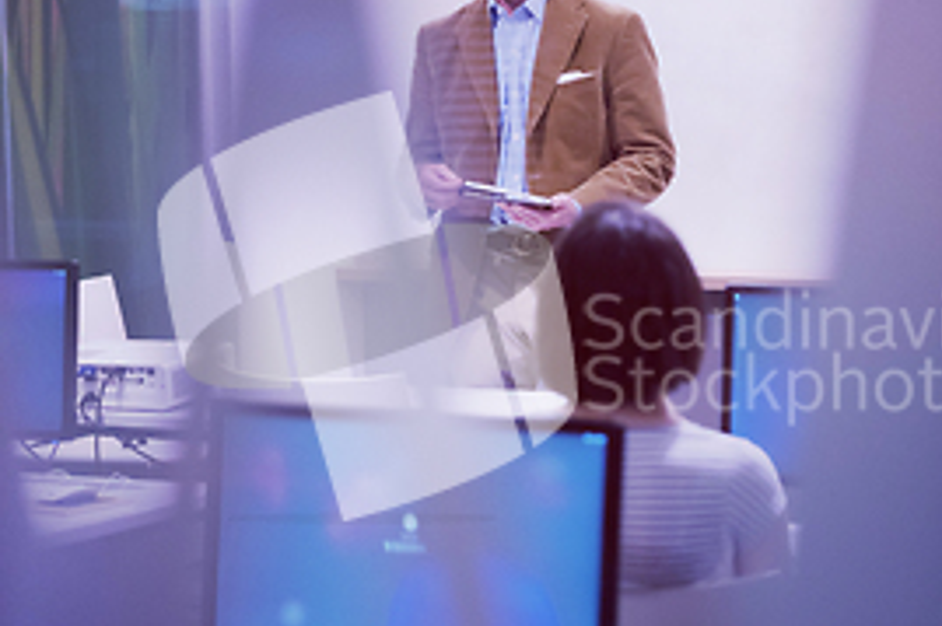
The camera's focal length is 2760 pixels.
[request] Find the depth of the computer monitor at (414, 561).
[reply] 354 cm
